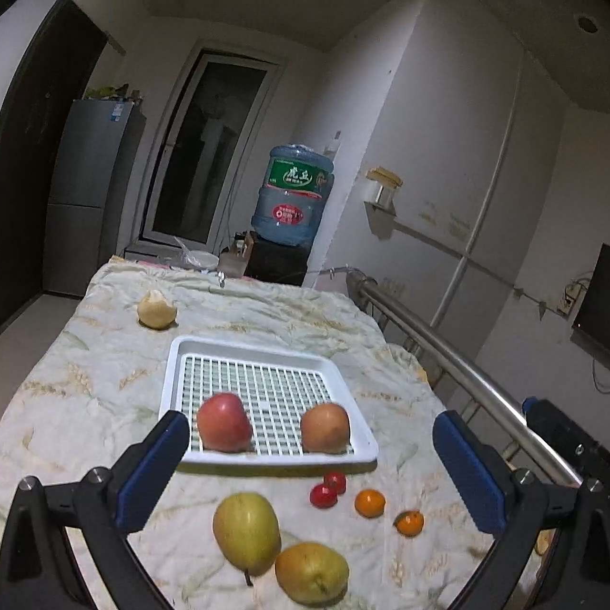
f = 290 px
[request] If the wrist rolled 180 degrees so the camera is upside down, would the orange-toned apple seen at [325, 428] show up to the right or left of the red apple seen at [224, 422]?
a: left b: right
[reply] a
[request] Were the orange-toned apple seen at [325, 428] and the peeled pale fruit seen at [156, 310] swapped, would the camera then see the peeled pale fruit seen at [156, 310] to the right or left of the orange-toned apple seen at [325, 428]?
a: left b: right
[reply] b
